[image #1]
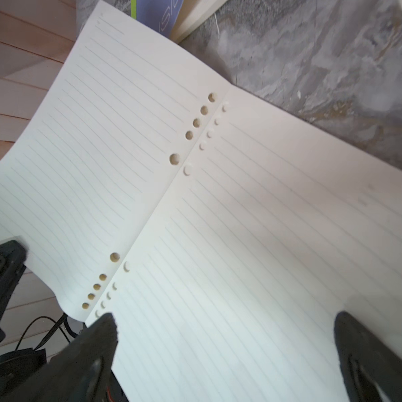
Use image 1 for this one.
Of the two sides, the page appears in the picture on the left.
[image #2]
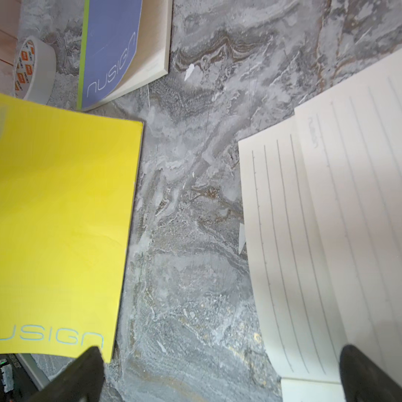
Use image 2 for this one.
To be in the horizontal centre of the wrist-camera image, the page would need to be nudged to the left.
